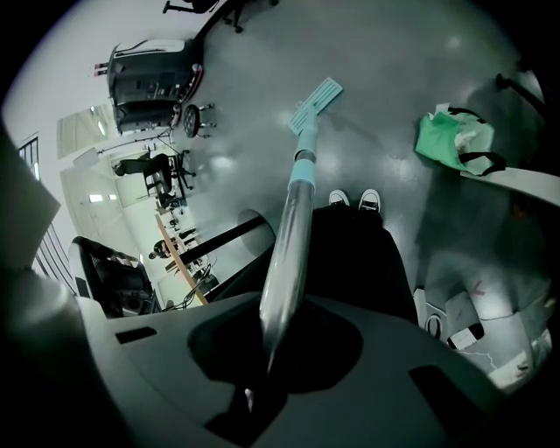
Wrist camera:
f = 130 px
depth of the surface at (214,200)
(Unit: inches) That's 63.4 in.
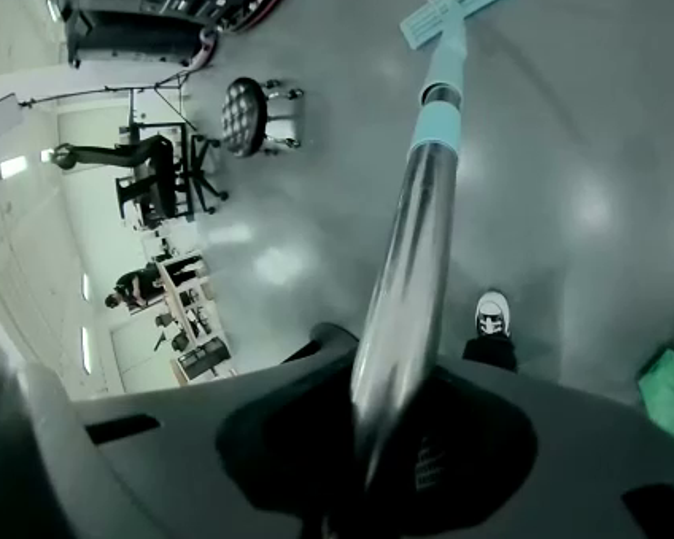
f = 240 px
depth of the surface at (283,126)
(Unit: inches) That's 39.4 in.
